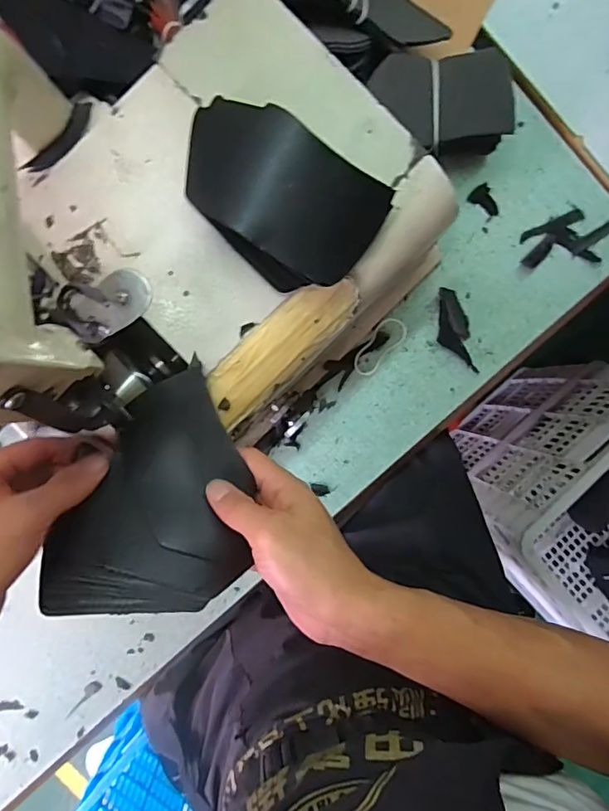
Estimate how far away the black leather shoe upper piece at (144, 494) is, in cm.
32.6
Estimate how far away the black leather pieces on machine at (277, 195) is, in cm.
32.2
